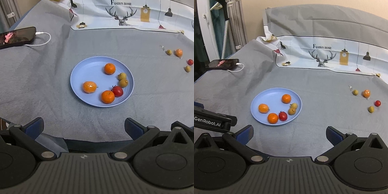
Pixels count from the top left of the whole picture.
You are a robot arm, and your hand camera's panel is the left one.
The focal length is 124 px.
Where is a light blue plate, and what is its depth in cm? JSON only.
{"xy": [81, 70], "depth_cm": 41.4}
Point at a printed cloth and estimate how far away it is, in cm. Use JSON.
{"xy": [138, 15], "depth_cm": 60.6}
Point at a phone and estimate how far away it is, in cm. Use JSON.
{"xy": [11, 39], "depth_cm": 28.4}
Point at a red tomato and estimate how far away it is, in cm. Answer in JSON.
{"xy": [117, 91], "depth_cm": 35.0}
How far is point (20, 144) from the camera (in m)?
0.071
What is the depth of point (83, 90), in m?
0.373
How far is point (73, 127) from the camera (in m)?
0.319
